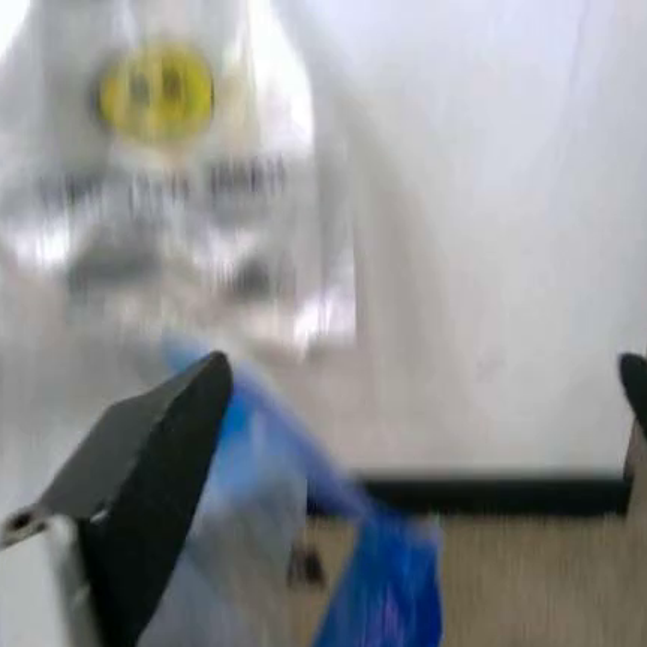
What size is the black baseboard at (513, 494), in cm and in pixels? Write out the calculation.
Real span ≈ 31.0 cm
Edge pixels: (370, 493), (629, 495)
Span in pixels = √((629 − 370)² + (495 − 493)²) = 259 px
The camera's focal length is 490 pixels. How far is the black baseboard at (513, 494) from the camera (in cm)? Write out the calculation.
Distance = focal length × real span ÷ span in pixels = 490 × 31.0 ÷ 259 = 58.6 cm
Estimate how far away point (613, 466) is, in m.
0.574
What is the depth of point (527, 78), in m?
0.444
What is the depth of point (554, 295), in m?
0.509
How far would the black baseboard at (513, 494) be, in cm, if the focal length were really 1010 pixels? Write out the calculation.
Distance = focal length × real span ÷ span in pixels = 1010 × 31.0 ÷ 259 = 120.9 cm
